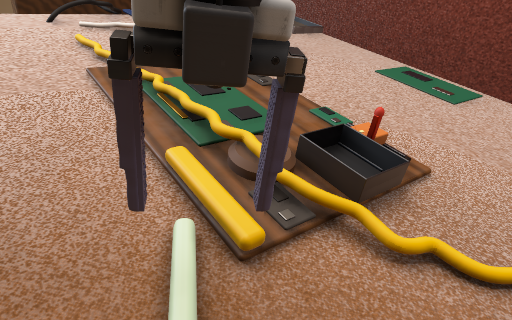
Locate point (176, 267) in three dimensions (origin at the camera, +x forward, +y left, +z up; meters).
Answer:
(0.353, 0.081, -0.109)

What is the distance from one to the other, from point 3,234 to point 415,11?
1656mm

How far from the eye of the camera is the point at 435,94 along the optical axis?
3.322ft

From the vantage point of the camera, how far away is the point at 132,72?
0.634 ft

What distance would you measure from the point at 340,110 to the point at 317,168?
12.67 inches

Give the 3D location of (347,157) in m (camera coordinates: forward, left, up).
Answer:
(0.611, -0.161, 0.004)

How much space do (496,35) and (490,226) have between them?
1.098 metres

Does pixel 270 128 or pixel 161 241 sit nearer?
pixel 270 128

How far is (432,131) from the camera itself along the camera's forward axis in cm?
79.6

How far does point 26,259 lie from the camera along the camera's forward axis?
1.202 ft

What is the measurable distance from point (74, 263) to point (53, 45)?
805 mm

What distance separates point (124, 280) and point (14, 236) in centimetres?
14.3

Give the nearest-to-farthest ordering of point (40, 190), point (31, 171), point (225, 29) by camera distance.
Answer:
point (225, 29) < point (40, 190) < point (31, 171)

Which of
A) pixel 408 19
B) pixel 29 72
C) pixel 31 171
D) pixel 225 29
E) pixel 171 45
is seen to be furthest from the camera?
pixel 408 19

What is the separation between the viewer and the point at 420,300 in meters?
0.389

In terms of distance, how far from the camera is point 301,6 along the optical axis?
2027 millimetres

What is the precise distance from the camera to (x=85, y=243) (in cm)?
39.4

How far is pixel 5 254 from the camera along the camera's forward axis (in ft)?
1.207

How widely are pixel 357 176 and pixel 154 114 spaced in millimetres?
391

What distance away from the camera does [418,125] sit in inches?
32.07

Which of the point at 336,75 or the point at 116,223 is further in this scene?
the point at 336,75

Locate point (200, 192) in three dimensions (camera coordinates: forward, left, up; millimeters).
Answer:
(450, 72, -42)

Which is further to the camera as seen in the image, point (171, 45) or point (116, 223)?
point (116, 223)
